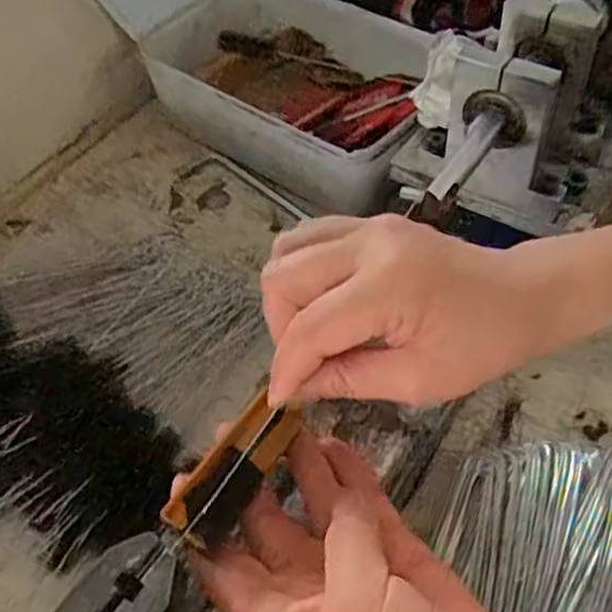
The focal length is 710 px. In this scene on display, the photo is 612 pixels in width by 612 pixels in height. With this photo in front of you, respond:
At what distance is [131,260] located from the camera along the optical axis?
569 mm

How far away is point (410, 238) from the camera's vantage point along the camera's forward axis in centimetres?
27.0

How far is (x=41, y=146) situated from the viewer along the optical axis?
0.71 meters

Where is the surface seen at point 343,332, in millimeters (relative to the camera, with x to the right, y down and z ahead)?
(14, 10, 267)

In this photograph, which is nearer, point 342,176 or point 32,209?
point 342,176

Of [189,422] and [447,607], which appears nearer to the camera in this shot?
[447,607]

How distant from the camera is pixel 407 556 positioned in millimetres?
272

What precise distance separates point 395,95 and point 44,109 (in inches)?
13.36

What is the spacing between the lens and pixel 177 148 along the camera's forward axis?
0.66 metres

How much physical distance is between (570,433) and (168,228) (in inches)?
13.82

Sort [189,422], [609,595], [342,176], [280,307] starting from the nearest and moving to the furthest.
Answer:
[280,307] → [609,595] → [189,422] → [342,176]

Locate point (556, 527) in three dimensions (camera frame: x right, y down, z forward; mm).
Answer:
(144, 127, 409)

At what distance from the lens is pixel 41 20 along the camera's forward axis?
61.4cm

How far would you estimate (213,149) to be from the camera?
644 mm

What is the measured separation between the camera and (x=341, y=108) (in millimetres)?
634

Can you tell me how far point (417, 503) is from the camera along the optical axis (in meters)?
0.42

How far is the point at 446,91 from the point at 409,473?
0.26 metres

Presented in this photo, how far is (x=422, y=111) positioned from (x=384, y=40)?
0.525ft

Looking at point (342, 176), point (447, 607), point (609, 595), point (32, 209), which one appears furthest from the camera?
point (32, 209)

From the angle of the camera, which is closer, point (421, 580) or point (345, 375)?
point (421, 580)

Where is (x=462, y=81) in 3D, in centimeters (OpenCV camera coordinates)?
(9.6, -13.8, 43.1)

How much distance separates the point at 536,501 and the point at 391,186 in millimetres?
243

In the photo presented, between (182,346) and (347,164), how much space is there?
0.18m
